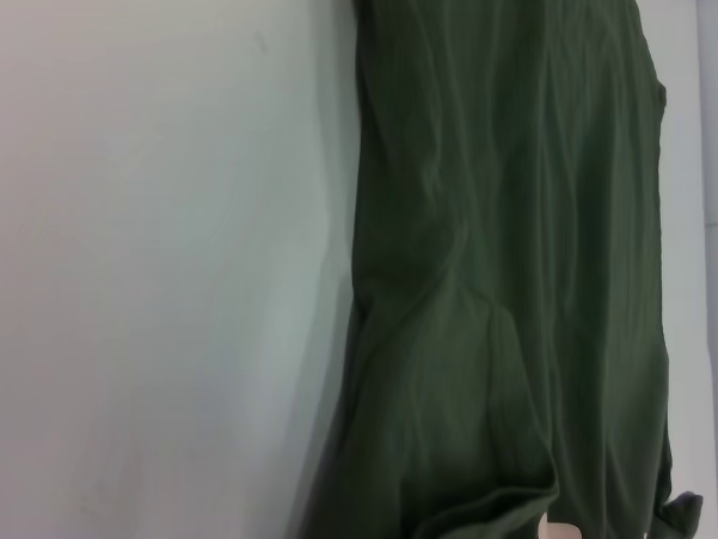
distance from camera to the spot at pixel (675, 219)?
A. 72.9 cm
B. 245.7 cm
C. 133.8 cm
A
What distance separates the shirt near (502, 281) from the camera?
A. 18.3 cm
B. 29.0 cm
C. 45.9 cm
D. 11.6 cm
B
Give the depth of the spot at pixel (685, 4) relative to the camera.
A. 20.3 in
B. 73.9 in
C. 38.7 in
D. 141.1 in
C
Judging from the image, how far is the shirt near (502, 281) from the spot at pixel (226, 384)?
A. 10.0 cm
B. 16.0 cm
B
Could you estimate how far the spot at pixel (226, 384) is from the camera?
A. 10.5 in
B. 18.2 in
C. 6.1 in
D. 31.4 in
C
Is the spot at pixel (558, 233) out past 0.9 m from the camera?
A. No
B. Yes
A
